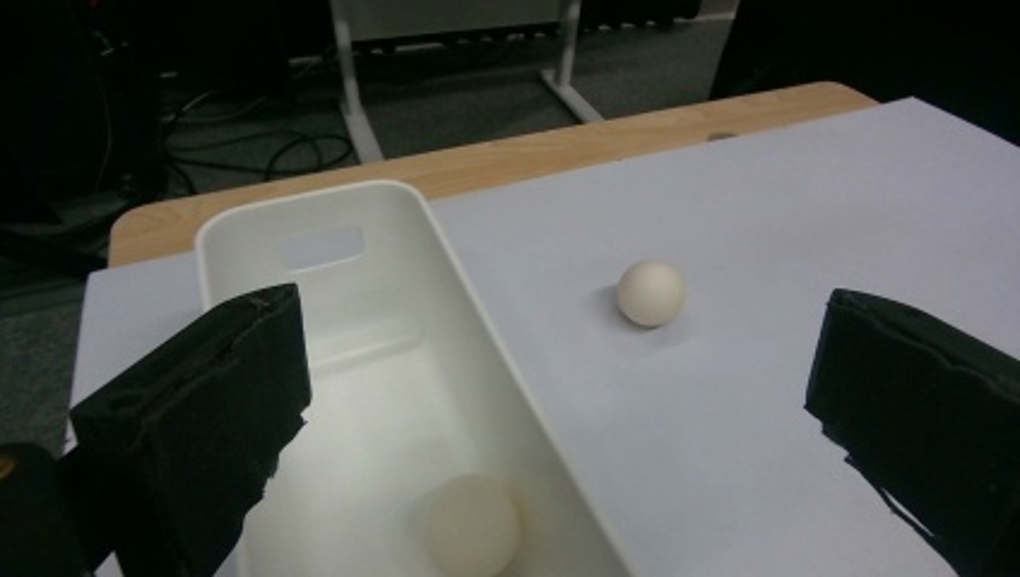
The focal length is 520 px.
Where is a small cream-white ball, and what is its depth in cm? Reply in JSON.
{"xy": [650, 287], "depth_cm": 30.2}
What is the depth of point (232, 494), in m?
0.069
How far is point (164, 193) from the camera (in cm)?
140.3
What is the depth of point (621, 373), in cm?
29.9
